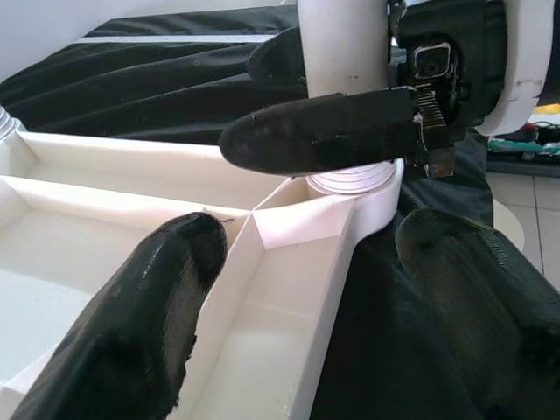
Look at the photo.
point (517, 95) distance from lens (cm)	10
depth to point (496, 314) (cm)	6
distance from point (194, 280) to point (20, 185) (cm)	28
